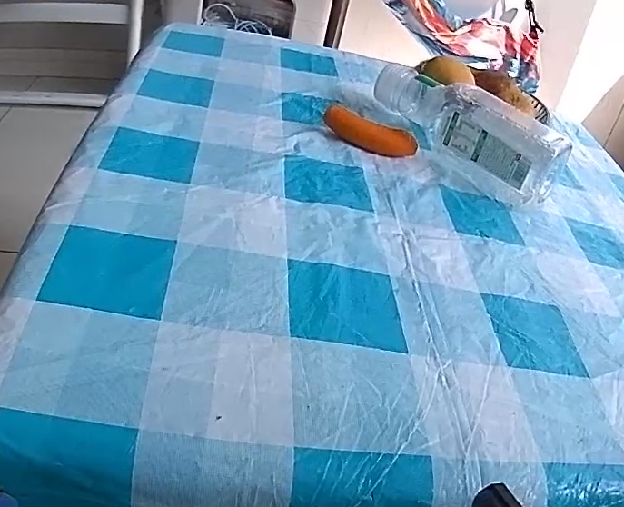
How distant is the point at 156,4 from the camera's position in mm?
1203

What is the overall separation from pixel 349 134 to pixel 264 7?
0.899 meters

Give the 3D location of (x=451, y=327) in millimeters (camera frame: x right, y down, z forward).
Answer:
(70, 35, 271)

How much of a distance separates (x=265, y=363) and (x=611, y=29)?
1.396 m

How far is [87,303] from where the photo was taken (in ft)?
0.736

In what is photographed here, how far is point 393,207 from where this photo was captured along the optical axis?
1.149ft

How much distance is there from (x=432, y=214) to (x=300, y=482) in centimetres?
21.7

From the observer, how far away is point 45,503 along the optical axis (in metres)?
0.174

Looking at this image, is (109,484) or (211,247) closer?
(109,484)

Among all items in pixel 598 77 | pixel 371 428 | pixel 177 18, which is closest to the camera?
pixel 371 428

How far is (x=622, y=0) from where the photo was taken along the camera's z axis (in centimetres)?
114.3

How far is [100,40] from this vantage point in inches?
53.28

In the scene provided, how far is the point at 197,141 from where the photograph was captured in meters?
0.361

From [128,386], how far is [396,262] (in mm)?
163

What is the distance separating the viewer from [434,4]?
112.1cm

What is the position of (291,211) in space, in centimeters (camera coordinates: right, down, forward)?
(-1.2, -2.4, 31.8)

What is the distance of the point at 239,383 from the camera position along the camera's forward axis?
210 mm

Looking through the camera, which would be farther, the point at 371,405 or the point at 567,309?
the point at 567,309

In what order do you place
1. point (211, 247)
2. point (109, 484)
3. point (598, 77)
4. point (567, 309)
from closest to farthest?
point (109, 484) < point (211, 247) < point (567, 309) < point (598, 77)

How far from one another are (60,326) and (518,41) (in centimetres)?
124.2

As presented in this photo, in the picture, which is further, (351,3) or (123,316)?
(351,3)

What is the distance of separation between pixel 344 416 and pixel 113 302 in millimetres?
108

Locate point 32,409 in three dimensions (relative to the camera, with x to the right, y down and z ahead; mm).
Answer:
(-99, 54, 176)
